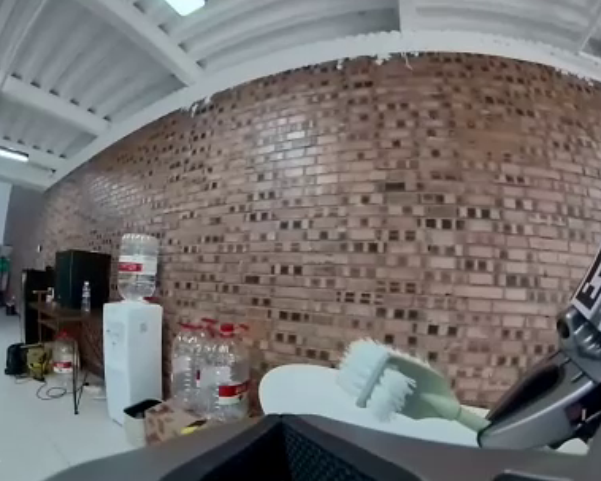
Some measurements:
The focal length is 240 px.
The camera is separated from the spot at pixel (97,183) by 216.1 centimeters.
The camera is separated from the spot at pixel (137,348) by 116.3 centimeters.
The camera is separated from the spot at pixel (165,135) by 184.0 centimeters.
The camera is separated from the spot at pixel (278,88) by 153.8 centimeters.
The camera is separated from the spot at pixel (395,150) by 121.8 centimeters.
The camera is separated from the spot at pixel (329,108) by 138.6 centimeters.
